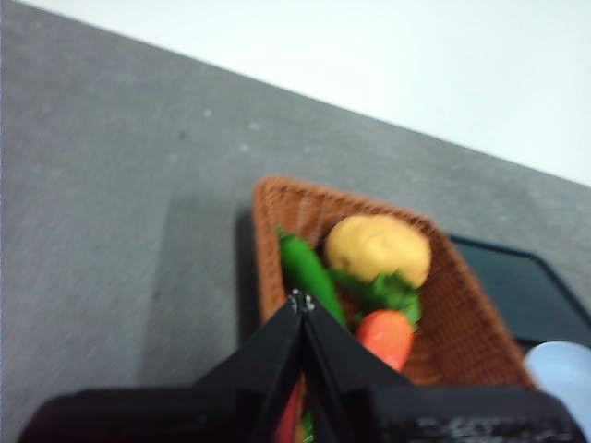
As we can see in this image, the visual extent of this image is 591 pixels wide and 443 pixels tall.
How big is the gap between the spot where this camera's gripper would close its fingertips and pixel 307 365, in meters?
0.02

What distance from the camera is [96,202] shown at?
35.1 centimetres

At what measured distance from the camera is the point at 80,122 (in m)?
0.43

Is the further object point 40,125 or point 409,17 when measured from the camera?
point 409,17

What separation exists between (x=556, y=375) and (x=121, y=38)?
0.72 meters

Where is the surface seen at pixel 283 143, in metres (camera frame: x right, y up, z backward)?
(-0.026, 0.109, -0.578)

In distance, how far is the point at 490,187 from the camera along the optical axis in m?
0.76

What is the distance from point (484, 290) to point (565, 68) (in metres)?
0.60

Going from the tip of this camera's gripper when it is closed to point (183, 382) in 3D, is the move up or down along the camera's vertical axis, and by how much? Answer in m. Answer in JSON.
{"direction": "down", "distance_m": 0.072}

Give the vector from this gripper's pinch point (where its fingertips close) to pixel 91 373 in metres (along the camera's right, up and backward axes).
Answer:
(-0.121, -0.060, -0.110)

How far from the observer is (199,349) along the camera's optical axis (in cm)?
28.1

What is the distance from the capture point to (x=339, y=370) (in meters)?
0.08

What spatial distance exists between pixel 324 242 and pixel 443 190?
34.6cm

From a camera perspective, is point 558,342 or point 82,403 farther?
point 558,342

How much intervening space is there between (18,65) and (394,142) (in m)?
0.56

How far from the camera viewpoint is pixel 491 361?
0.31 meters

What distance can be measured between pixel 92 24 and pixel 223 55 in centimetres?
19.7

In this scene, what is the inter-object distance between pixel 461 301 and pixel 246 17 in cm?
54.9

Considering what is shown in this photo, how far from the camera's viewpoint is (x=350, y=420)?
6.7cm

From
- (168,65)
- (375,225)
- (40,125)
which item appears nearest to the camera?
(375,225)

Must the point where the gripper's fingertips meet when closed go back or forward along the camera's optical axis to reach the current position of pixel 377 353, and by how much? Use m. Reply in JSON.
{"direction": "forward", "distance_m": 0.145}

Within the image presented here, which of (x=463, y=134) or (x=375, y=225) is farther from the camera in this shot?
(x=463, y=134)

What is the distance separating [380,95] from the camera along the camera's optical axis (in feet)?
2.62

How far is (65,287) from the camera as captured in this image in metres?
0.28

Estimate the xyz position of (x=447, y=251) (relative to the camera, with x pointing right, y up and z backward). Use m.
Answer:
(0.133, -0.027, -0.386)

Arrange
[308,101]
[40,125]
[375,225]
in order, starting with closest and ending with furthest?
[375,225] < [40,125] < [308,101]

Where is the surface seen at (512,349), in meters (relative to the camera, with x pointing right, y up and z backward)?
(0.153, -0.093, -0.307)
